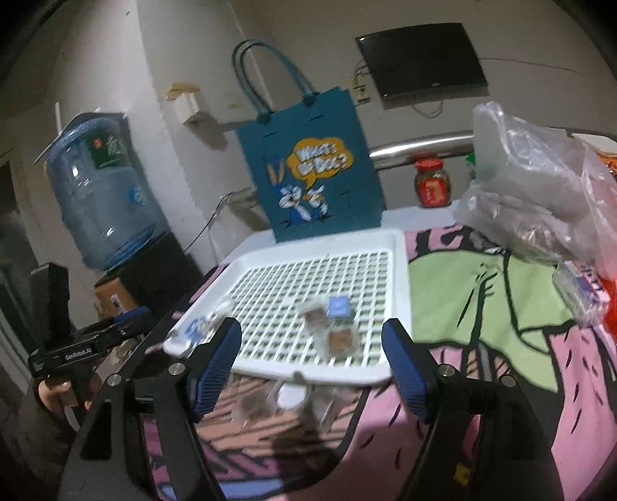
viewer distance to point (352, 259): 37.0 centimetres
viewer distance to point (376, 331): 22.7 centimetres
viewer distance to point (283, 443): 15.6 centimetres
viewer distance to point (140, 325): 18.3 centimetres
